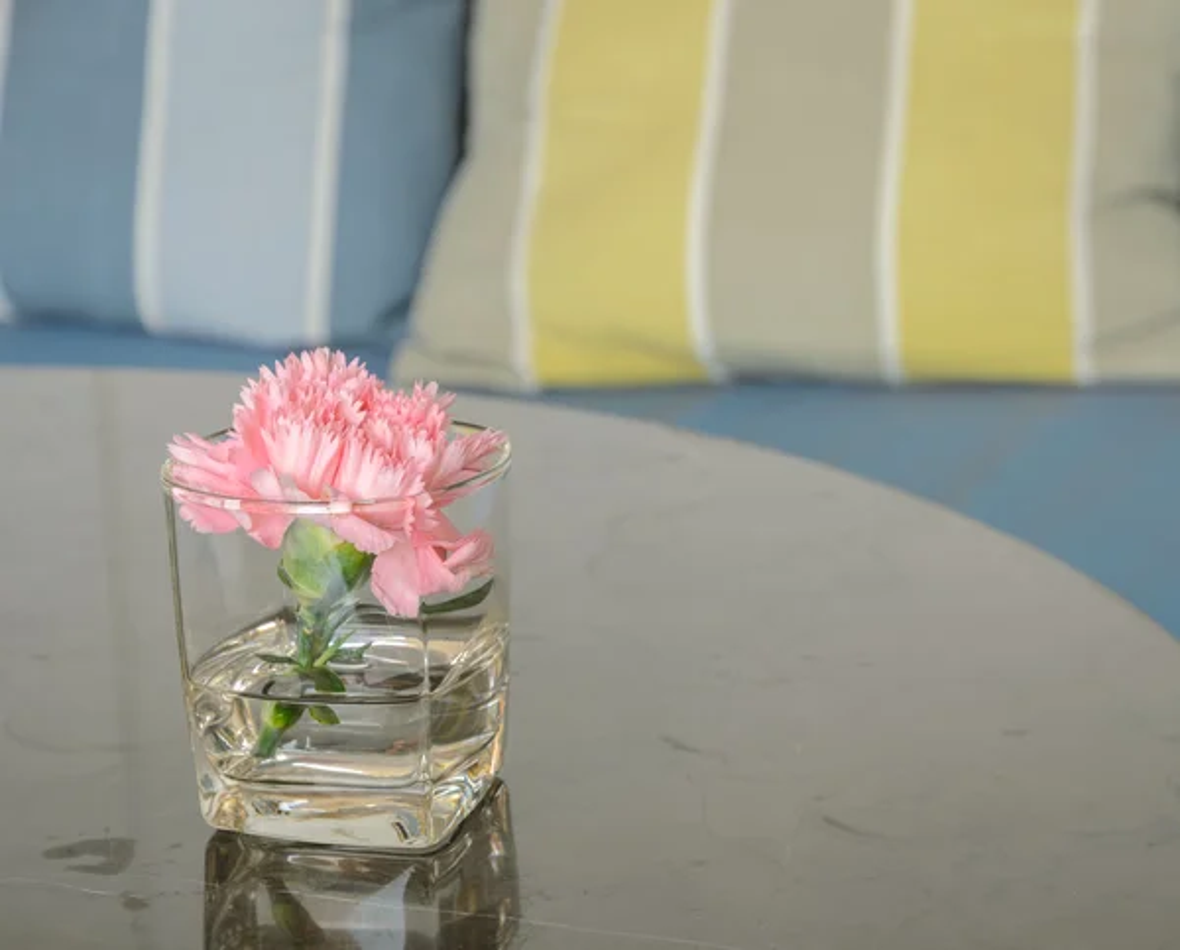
<question>How wide does the square glass vase @ column 345, row 659 measure? Tell me briefly.</question>
<answer>0.075 m, roughly.</answer>
